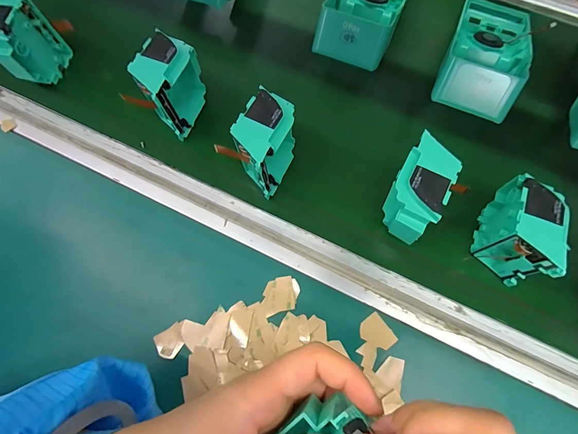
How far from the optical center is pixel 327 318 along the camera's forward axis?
290 millimetres

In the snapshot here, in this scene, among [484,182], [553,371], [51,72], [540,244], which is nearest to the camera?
[540,244]

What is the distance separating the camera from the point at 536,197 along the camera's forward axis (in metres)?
0.240

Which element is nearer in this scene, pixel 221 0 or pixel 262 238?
pixel 262 238

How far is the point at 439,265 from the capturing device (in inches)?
12.10

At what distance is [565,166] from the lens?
34.4 cm

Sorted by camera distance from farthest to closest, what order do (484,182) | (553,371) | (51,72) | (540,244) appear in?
(51,72)
(484,182)
(553,371)
(540,244)

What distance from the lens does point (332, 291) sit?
29.6 cm

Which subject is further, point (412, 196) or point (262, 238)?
point (262, 238)

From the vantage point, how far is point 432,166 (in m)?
0.254

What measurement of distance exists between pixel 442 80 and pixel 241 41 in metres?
0.247

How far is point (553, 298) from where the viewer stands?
0.283 metres

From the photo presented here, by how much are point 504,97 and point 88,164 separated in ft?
1.423

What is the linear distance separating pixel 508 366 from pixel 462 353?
1.43 inches

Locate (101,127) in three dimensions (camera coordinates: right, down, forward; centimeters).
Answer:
(-26.5, -12.8, 48.0)

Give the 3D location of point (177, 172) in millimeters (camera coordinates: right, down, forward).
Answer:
(-115, -47, 347)

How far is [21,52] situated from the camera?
34.7cm

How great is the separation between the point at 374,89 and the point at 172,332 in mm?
334

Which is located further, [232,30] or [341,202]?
[232,30]

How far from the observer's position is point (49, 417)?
17.6cm

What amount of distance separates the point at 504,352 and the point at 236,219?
266mm

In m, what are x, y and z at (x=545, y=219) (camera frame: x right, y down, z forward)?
(0.195, 0.002, 0.235)

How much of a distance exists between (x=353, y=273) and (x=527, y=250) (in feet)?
0.460
